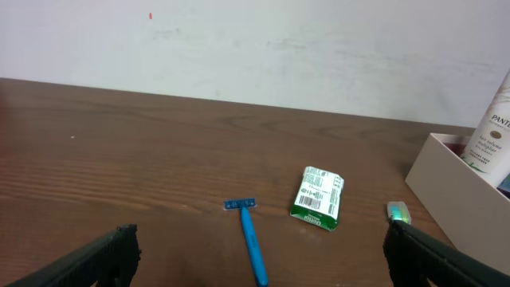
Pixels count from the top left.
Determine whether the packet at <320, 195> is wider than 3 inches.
Nope
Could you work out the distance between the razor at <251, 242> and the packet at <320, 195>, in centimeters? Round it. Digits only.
11
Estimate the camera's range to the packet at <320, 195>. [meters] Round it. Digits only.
0.33
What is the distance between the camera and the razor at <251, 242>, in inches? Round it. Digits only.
11
